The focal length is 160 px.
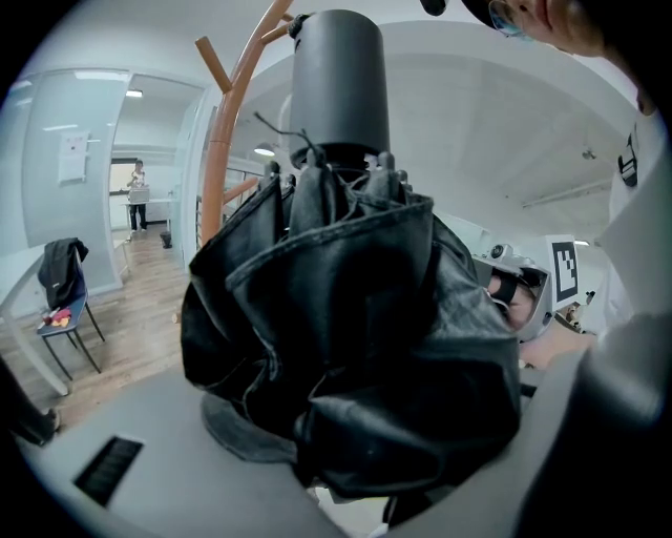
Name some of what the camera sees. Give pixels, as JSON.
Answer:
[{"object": "handle", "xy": [338, 84]}]

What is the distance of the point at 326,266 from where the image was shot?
0.172 ft

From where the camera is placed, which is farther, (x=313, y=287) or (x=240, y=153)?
(x=240, y=153)

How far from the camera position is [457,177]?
11.552 ft

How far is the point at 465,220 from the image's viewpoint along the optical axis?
4.63 metres

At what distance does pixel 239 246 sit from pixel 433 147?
190.39 inches

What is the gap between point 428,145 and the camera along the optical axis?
2998 millimetres

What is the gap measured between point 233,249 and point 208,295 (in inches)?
0.93

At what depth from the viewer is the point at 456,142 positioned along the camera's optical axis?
2459mm

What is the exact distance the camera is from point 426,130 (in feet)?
8.35

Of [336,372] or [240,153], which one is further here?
[240,153]

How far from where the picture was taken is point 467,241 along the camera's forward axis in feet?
16.14

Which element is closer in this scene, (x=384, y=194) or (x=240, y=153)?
(x=384, y=194)

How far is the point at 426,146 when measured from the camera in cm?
306.7

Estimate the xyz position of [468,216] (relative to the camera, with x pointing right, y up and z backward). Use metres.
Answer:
(4.705, 1.740, -4.453)

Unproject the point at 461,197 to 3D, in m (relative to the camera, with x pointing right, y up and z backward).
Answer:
(4.024, 2.207, -4.004)

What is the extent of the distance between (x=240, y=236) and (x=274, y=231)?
1.5 centimetres

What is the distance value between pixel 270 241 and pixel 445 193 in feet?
19.76
